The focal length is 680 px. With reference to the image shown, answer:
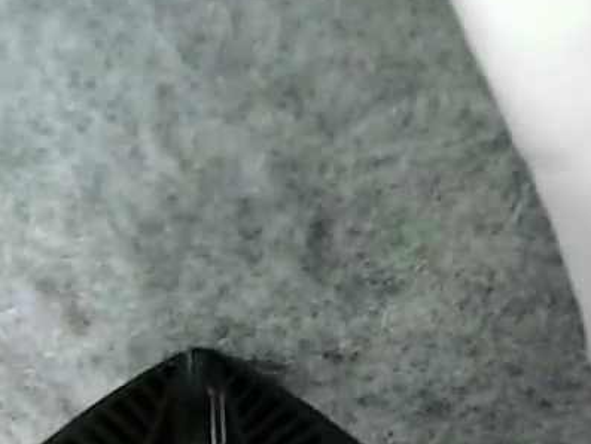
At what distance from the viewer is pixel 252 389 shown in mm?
112

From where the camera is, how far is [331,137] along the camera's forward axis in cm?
10.6

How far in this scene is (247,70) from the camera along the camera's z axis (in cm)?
10.1

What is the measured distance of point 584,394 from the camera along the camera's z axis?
125 mm

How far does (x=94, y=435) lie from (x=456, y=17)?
0.081 metres

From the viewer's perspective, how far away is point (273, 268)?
11.2 cm

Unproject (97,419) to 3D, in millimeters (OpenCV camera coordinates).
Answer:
(-31, 31, 103)

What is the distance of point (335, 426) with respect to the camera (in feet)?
0.341

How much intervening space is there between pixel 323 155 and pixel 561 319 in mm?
51

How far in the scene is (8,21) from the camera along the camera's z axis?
3.78 inches

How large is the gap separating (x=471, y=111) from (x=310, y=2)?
0.029 m

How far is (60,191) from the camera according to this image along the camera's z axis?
10.5 centimetres

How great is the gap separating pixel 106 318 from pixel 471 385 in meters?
0.065

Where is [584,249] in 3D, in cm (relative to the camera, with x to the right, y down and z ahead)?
(4.6, 0.5, 11.4)

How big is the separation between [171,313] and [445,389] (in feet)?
0.165

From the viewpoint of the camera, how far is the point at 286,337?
11.6 cm

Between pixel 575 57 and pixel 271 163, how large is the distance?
1.82 inches

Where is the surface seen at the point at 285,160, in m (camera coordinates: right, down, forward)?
(-0.002, -0.010, 0.106)
